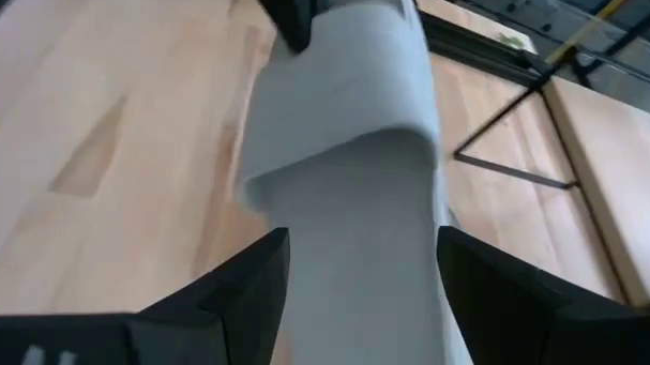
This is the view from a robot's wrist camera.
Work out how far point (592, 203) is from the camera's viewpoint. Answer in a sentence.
Point (592, 203) lies at roughly 26.2 cm from the camera.
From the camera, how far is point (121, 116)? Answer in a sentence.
The camera is separated from point (121, 116) by 31.6 cm.
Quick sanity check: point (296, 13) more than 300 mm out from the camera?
no
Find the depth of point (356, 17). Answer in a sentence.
In this image, the depth of point (356, 17) is roughly 15.1 cm.
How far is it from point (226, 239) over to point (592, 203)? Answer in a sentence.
The actual distance between point (226, 239) and point (592, 203) is close to 29.4 cm.
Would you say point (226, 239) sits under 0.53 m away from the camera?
yes
